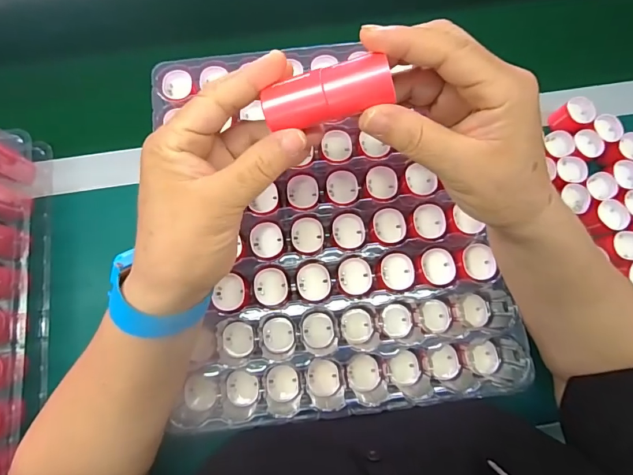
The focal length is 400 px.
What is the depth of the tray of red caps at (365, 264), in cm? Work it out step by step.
Edges: (189, 377), (534, 374)
Physical span ≈ 32.3 cm
Span in pixels = √((534 − 189)² + (377 − 374)²) = 345 px
Distance = focal length × physical span / span in pixels = 400 × 32.3 / 345 = 37.4 cm
